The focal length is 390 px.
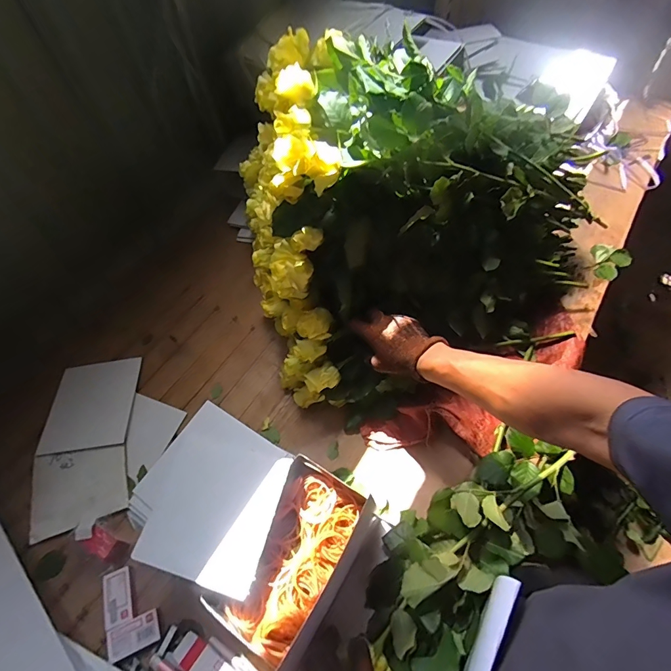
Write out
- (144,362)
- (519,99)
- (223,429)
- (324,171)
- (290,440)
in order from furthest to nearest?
(519,99), (144,362), (290,440), (223,429), (324,171)

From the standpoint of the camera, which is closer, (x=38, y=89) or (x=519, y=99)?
(x=38, y=89)

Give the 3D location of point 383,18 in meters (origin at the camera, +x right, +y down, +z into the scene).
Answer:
(0.111, -0.732, 0.900)

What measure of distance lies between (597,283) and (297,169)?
24.68 inches

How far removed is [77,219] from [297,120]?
559mm

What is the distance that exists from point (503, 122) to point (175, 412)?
0.722 m

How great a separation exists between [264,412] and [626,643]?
1.738ft

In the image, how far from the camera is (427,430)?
0.623 m

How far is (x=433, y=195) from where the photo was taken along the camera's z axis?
0.532 metres

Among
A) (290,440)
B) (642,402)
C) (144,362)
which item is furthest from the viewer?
(144,362)

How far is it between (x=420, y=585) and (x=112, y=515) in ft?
1.510

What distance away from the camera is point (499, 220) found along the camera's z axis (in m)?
0.621

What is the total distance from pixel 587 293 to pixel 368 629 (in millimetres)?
682

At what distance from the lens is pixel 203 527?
1.643 ft

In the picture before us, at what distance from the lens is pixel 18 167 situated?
26.58 inches

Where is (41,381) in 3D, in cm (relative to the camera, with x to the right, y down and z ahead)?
(-59.3, 9.2, 78.7)

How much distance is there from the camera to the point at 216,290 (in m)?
0.851

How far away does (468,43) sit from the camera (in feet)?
3.753

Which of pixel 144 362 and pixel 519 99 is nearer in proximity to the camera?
pixel 144 362

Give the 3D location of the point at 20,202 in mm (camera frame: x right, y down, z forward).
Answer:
(-555, -234, 687)

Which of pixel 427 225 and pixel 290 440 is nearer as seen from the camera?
pixel 427 225

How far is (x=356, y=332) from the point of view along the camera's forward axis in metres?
0.583

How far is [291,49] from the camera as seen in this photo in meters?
0.531
